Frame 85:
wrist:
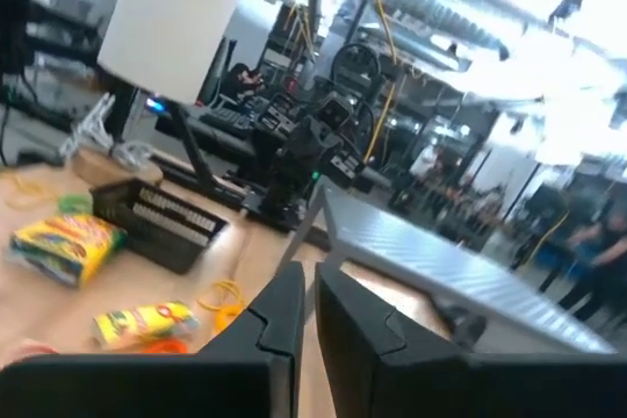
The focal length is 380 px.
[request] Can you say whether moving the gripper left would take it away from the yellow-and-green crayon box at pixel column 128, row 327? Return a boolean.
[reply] false
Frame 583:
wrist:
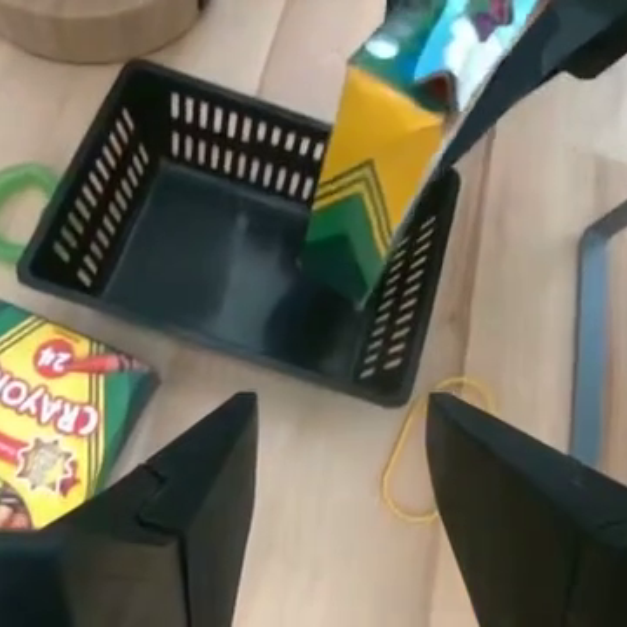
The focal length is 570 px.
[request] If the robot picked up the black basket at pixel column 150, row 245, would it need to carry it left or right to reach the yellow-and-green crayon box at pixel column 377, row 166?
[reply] right
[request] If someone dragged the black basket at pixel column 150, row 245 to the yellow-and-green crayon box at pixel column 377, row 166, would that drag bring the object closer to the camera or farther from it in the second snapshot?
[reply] closer
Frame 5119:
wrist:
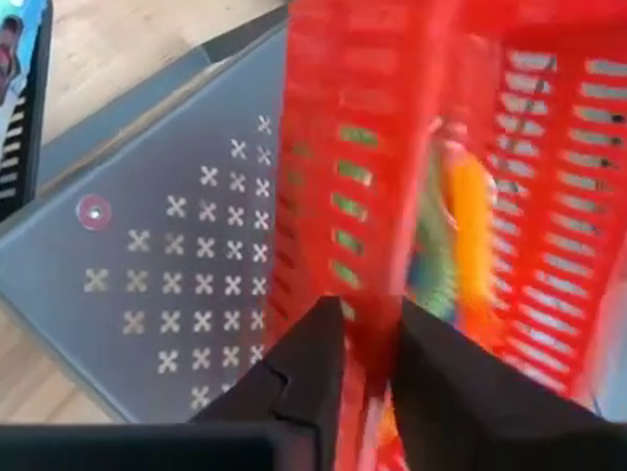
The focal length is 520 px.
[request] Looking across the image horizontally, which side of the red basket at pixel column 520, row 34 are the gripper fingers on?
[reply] left
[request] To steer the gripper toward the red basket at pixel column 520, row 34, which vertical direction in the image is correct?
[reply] up
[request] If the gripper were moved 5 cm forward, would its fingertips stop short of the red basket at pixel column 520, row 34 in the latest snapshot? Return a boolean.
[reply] true
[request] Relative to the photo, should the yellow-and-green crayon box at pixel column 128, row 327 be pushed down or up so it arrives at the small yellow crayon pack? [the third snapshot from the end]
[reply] up
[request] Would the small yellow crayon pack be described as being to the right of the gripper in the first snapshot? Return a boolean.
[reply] false
